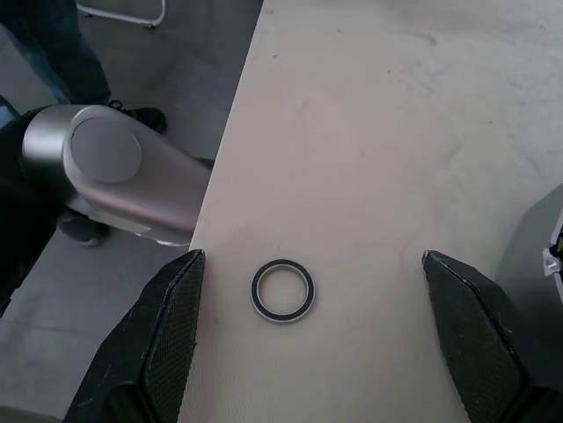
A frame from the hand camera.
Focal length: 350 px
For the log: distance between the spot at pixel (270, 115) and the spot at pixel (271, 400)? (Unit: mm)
101mm
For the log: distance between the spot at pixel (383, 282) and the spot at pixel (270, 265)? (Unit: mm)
35mm
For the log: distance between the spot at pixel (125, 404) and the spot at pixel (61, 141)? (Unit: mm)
260mm
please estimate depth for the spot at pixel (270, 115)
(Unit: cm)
14.0cm
